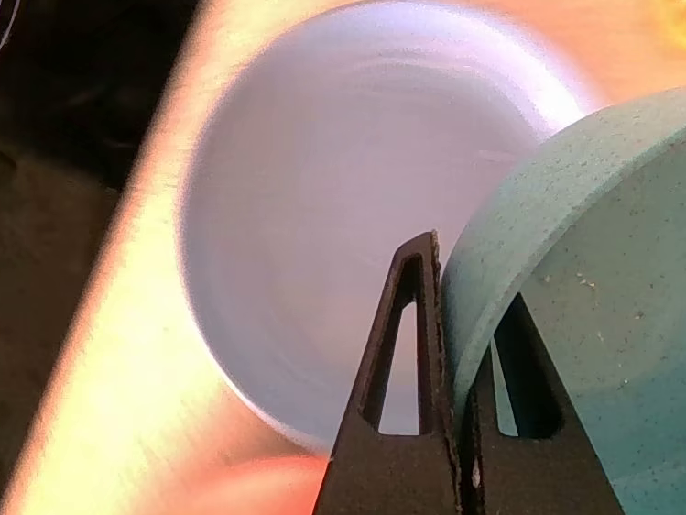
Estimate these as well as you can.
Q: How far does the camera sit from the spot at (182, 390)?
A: 24.9cm
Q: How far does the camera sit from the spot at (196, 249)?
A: 24.2cm
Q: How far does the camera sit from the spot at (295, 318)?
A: 24.7cm
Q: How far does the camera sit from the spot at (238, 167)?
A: 24.6cm
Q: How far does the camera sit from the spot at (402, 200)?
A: 25.4cm
